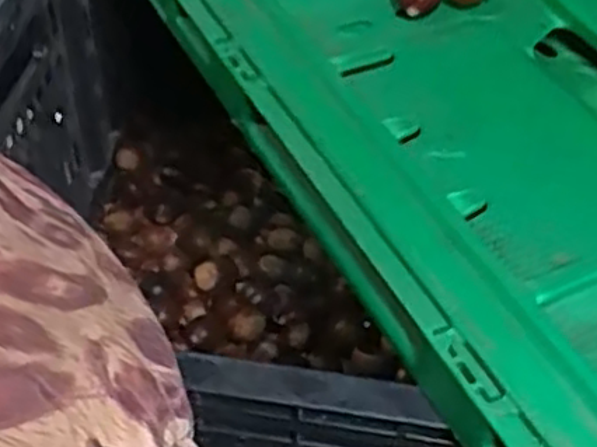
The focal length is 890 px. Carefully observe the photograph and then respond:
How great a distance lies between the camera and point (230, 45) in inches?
15.20

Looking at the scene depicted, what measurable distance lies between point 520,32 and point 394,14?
0.196 ft

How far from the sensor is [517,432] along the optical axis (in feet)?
0.872

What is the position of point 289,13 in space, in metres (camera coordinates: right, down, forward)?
(-0.004, -0.095, 0.410)

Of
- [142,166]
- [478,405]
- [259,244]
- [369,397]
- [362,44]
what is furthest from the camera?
[142,166]

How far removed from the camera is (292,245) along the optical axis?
574 millimetres

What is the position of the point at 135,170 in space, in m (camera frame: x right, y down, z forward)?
(-0.118, -0.038, 0.648)

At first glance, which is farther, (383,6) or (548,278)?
(383,6)

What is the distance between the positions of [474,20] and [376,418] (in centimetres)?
21.4

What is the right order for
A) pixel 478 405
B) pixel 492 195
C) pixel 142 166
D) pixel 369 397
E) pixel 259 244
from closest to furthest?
pixel 478 405
pixel 369 397
pixel 492 195
pixel 259 244
pixel 142 166

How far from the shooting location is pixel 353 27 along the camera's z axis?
16.43 inches

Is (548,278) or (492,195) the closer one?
(548,278)

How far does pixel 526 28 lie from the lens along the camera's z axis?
420 mm

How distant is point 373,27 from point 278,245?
197 mm

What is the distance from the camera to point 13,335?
227 millimetres

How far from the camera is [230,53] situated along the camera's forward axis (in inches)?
15.03

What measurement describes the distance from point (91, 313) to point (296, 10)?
0.709ft

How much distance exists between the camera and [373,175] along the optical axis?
34.1 cm

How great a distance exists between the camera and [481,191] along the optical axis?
0.336 meters

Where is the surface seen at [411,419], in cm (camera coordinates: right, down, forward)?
(3.8, 6.6, 29.6)

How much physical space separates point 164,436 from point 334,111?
17.5 centimetres

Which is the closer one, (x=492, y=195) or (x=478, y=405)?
(x=478, y=405)

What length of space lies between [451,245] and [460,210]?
0.68 inches
